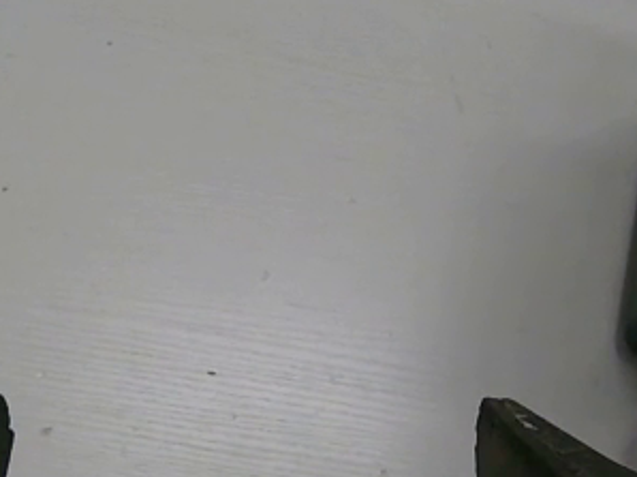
depth of pixel (443, 187)
Report lengths in cm. Number only.

52.1

Tell me if pixel (227, 247) is farther away than pixel (251, 31). Answer yes or no.

no

What's the camera's distance to pixel (456, 219) in cm? Number only.

51.1

Estimate the true distance between pixel (456, 219) and pixel (97, 330). Report lengths in cm. Number only.

22.2

Please estimate how far pixel (251, 31) lies from pixel (443, 187). Report lengths in cm. Number only.

15.8

How far is pixel (229, 277) away from pixel (227, 247) in cm? Number only.

1.8

Pixel (229, 277) — depth in cm? Number only.

45.7

please estimate depth for pixel (244, 272)
Report lengths in cm. Number only.

46.0

